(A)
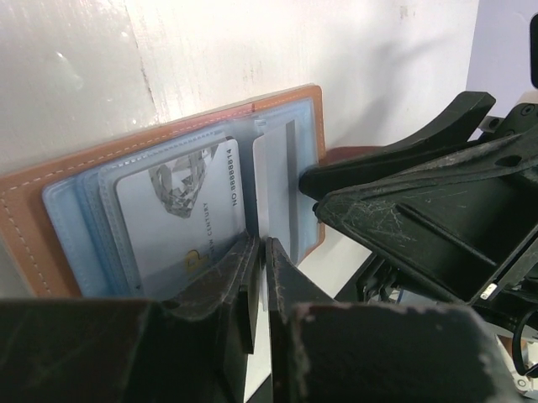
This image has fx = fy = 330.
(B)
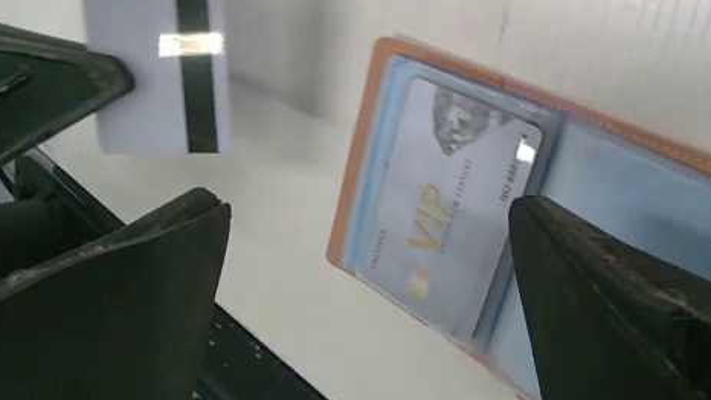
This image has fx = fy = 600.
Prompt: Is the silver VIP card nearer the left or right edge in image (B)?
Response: right

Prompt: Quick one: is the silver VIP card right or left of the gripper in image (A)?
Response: left

